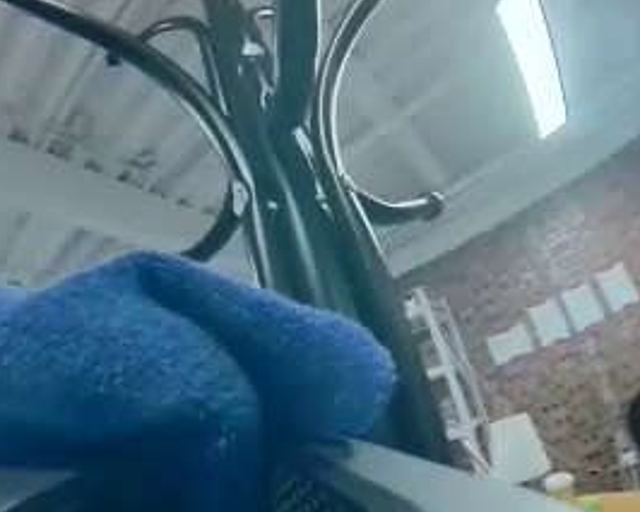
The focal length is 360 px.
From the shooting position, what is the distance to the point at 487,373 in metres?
2.806

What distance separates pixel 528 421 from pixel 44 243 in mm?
3251

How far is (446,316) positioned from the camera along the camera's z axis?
120.14 inches

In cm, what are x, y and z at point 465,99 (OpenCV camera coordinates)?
(106.2, -107.9, 248.2)

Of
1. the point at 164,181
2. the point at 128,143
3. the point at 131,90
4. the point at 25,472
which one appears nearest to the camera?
the point at 25,472

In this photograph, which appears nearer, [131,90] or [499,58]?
[131,90]

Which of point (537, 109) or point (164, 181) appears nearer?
point (537, 109)

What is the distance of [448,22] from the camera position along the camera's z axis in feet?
6.234

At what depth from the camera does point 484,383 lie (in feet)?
9.164

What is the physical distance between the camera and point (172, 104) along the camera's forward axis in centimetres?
182.1

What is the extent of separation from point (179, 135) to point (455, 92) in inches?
73.49

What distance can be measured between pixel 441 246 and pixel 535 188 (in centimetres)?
90.1

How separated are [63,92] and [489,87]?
8.927ft

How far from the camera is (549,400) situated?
2499mm

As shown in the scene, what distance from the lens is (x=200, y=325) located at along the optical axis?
0.247 feet

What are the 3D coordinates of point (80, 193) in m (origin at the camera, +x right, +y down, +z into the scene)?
(-1.426, -0.383, 1.857)

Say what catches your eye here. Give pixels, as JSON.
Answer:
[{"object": "cloth", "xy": [150, 354]}]

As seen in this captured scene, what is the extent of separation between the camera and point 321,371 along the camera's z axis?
0.080 metres
